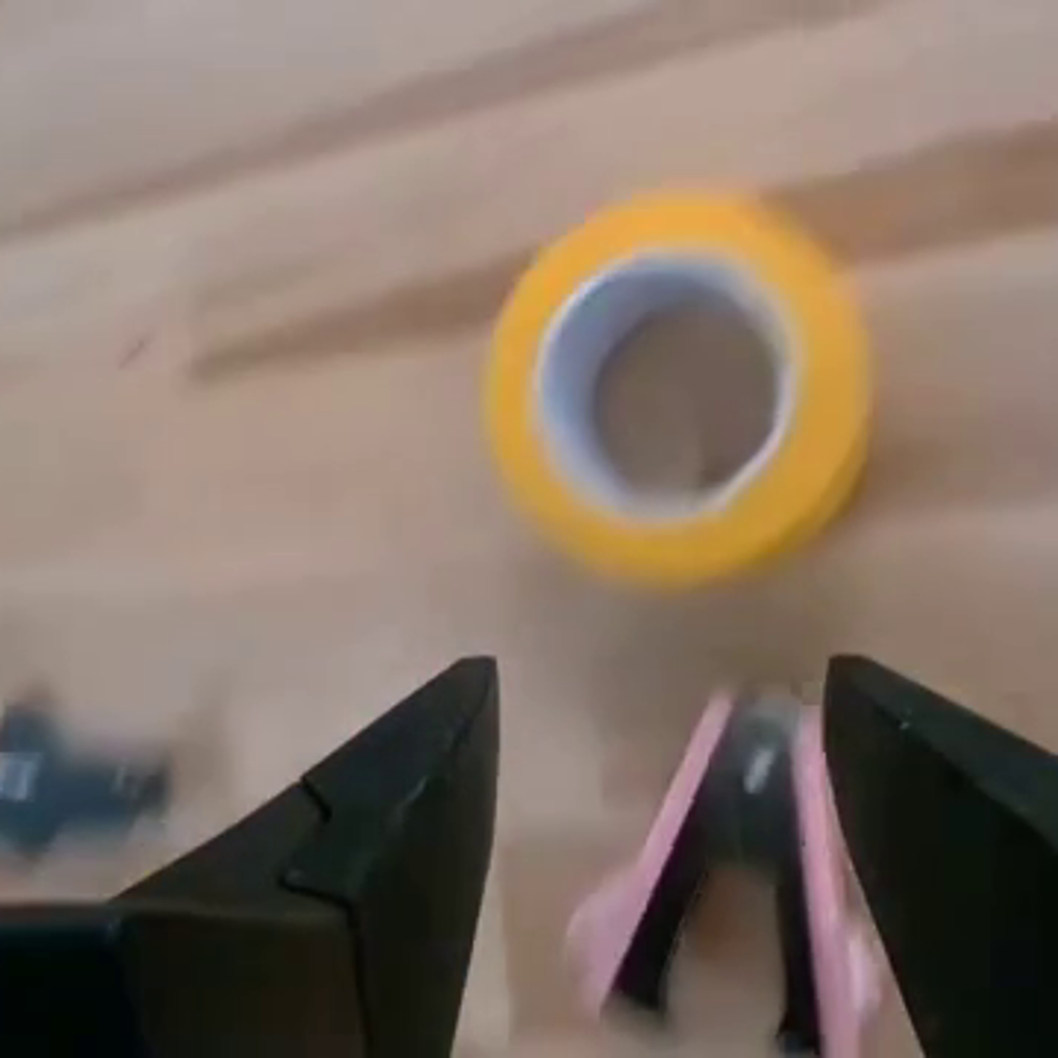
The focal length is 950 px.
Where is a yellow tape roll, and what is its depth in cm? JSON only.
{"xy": [674, 248], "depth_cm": 15.2}
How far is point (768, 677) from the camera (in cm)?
16.8
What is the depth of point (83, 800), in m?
0.194
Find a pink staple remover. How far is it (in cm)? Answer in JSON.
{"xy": [747, 809], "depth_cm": 16.8}
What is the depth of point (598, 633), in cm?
18.0
